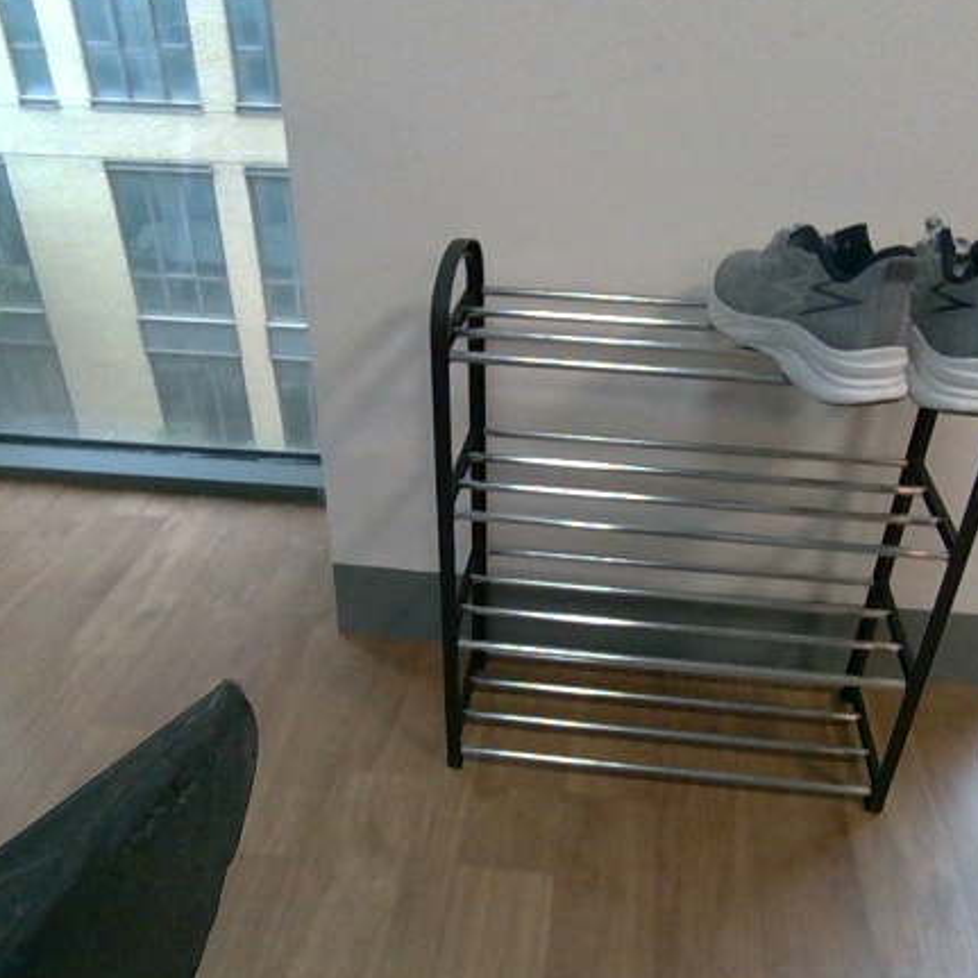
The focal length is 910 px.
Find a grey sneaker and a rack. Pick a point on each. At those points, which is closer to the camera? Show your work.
Grey sneaker: at (820, 302), depth ≈ 63.7 cm
Rack: at (547, 625), depth ≈ 108.1 cm
Comparison: 63.7 < 108.1
Closer: grey sneaker
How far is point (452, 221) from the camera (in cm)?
86.1
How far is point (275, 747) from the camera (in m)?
1.02
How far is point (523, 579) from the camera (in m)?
1.08
